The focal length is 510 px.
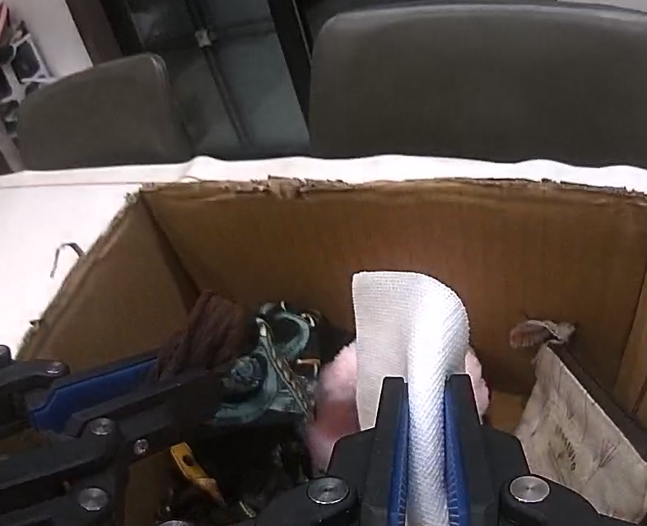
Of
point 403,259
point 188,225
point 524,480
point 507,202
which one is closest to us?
point 524,480

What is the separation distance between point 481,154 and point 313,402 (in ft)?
1.09

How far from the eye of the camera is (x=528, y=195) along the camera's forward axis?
16.2 centimetres

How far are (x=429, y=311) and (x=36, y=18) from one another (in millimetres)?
2098

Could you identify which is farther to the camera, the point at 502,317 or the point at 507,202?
the point at 502,317

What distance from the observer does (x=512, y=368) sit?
229 mm

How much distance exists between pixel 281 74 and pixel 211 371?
157.3 cm

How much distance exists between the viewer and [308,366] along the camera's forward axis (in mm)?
198

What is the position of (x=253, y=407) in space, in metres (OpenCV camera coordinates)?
(-0.027, 0.052, 0.179)

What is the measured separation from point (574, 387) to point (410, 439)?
100 mm

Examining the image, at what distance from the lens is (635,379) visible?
0.17 meters

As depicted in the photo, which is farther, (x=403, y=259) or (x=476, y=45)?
(x=476, y=45)

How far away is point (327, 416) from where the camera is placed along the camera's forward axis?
194 mm

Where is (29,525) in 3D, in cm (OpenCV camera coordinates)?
(-6.6, 5.5, 8.5)

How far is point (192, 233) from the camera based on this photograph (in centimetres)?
24.2

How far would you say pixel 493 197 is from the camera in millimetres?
169

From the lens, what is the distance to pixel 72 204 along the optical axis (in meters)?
0.59

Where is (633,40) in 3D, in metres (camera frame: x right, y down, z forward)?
(0.254, -0.193, 0.341)

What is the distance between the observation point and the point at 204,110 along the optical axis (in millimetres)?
1813

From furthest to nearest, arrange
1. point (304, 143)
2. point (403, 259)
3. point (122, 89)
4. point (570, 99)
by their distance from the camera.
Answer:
point (304, 143)
point (122, 89)
point (570, 99)
point (403, 259)

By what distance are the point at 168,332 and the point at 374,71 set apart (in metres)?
0.33

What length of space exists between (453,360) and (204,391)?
0.263 feet
